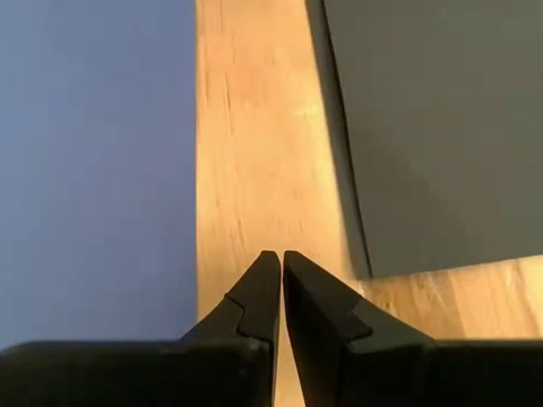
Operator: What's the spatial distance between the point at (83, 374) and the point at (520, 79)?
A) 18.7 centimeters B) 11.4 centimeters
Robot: A
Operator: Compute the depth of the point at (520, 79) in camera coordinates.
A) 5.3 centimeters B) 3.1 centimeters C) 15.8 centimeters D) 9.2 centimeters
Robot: C
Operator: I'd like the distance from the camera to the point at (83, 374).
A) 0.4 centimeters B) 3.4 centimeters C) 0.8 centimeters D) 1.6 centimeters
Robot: B
